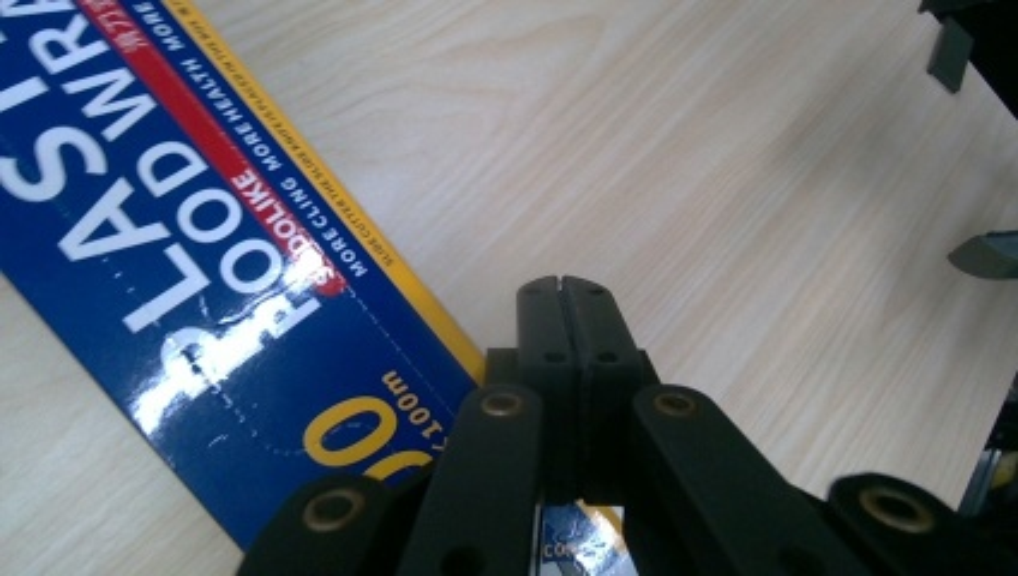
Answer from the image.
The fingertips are 46 mm off the work surface.
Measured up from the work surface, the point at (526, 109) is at 0 mm.
